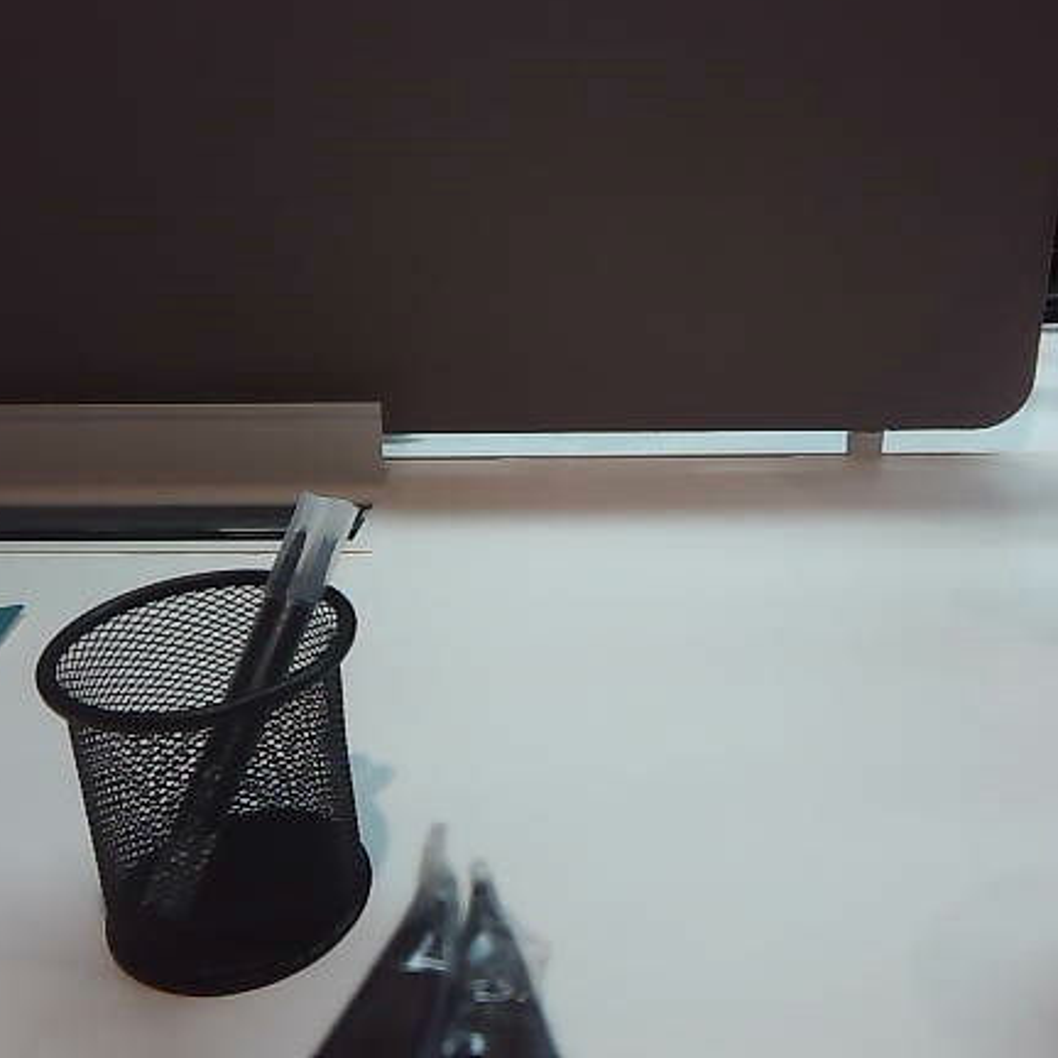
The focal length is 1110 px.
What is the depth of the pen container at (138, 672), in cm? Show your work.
Physical span ≈ 12.9 cm
Edge pixels: (176, 578), (284, 975)
Span in the image = √((284 − 176)² + (975 − 578)²) = 411 px
Distance = focal length × physical span / span in the image = 1110 × 12.9 / 411 = 34.8 cm
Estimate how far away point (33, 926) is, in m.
0.360
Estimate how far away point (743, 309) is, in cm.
71.1
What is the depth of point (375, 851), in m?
0.389
